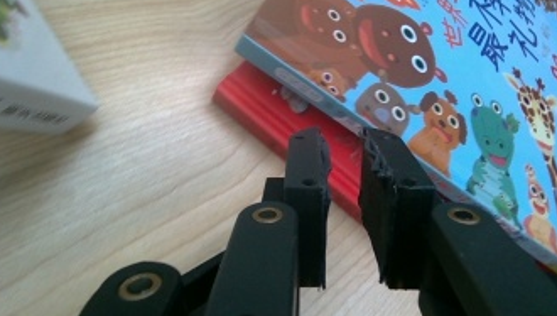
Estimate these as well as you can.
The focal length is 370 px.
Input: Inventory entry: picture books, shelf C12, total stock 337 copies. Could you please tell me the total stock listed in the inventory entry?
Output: 337 copies
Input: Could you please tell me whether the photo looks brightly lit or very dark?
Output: The photo looks brightly lit.
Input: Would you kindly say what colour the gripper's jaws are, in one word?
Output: Black
Input: Compared with the blue animal book at pixel 488,61, is the point at 250,225 closer to the camera?
Output: Yes.
Input: How far is the point at 32,38 located from the blue animal book at pixel 488,61 (metres)? Tell me briefly.
Output: Somewhere around 0.200 m.
Input: how far is the point at 345,147 from the point at 132,103 in real life
(in metres) Tell me briefly.
Output: About 0.083 m.
Input: From where this photo was taken, how far away is the point at 32,228 (metres)? Answer in a sentence.
Output: It's 0.114 m away.
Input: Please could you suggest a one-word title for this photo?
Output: Books
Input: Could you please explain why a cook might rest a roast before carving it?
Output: Resting a roast helps it keep more of its juices when it is carved.
